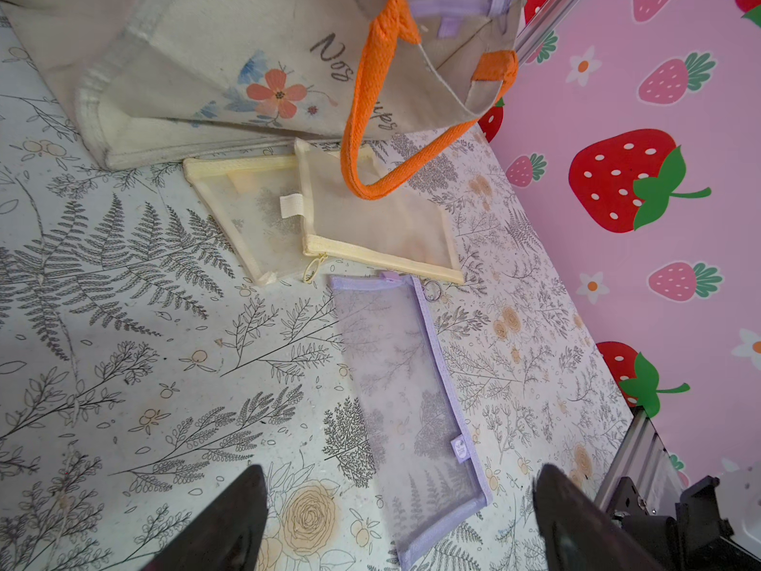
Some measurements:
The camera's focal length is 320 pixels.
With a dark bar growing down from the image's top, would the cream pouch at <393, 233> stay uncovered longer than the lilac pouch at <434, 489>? no
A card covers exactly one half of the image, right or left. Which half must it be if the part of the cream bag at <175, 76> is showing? right
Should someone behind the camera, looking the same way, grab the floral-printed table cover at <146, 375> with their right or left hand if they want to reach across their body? right
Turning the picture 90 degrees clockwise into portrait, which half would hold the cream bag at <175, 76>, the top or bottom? top
